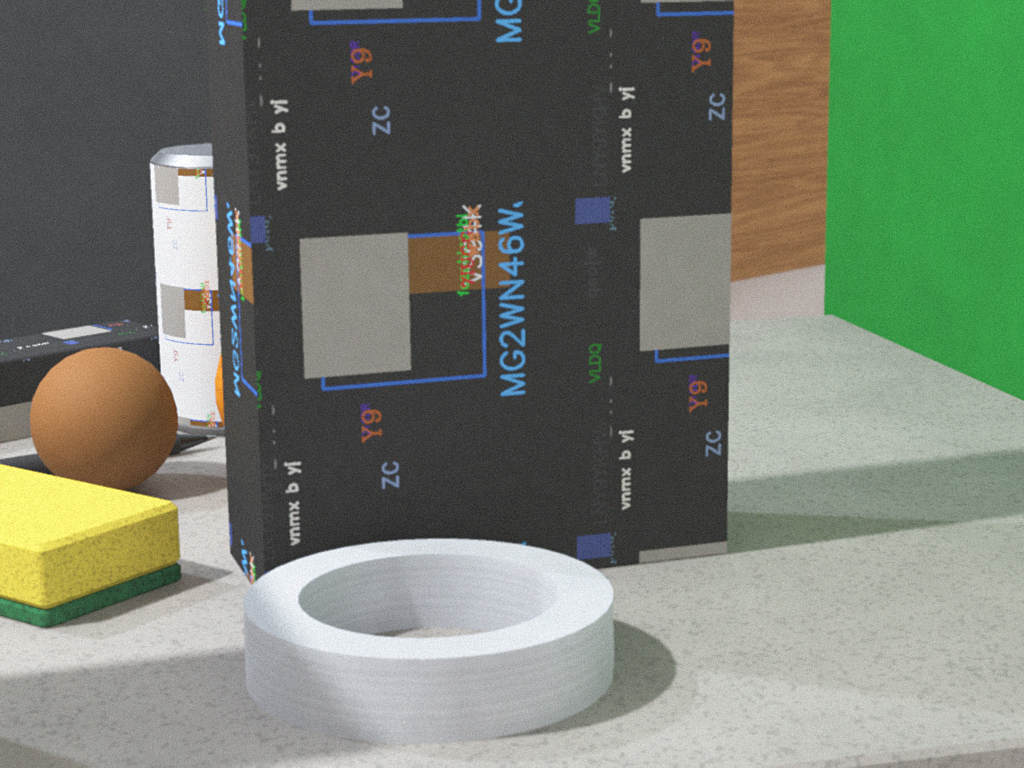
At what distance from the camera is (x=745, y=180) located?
5.505 metres

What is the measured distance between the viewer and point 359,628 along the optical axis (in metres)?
0.607

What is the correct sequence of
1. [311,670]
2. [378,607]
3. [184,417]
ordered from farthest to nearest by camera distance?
1. [184,417]
2. [378,607]
3. [311,670]

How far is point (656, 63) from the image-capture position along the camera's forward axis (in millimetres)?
639

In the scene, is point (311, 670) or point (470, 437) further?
point (470, 437)

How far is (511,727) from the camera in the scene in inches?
20.89

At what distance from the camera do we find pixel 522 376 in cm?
64.6

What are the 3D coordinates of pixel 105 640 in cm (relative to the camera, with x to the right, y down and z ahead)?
(-12.5, 7.9, 60.7)

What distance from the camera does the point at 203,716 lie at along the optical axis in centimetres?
54.6

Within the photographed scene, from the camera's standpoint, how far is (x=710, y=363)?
66.7 centimetres

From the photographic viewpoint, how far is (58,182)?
135.0 cm

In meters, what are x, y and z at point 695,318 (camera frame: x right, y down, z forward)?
(0.062, -0.022, 0.662)

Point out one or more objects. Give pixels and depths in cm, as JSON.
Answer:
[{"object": "ball", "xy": [104, 419], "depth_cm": 74.1}]

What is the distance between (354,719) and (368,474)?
0.408 ft

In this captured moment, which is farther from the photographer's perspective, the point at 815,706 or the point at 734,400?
the point at 734,400

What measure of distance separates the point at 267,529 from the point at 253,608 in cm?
7.0

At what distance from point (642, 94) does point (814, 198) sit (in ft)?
16.997

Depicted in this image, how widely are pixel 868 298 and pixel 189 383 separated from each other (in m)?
0.400
